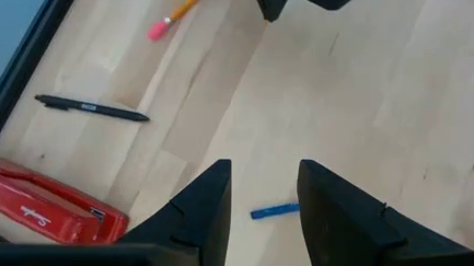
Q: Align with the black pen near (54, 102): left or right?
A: left
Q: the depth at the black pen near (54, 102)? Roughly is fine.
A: 16 inches
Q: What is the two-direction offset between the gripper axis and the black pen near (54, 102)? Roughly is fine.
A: left by 9 inches, down by 3 inches
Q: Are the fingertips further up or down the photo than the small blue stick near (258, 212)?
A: up
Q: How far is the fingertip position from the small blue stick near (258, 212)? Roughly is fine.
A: 10 inches
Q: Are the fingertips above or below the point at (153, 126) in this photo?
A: below
